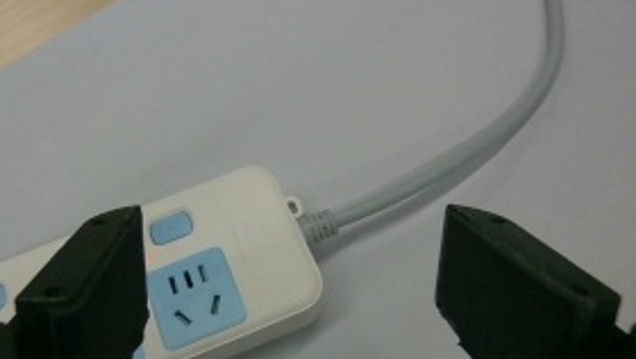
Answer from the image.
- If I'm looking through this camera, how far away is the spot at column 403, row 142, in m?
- 0.266 m.
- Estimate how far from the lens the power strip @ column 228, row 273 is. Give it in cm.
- 19.5 cm.
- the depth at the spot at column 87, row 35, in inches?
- 12.0 in.
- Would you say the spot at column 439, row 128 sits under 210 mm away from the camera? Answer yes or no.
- No.
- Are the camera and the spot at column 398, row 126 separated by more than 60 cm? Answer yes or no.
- No.
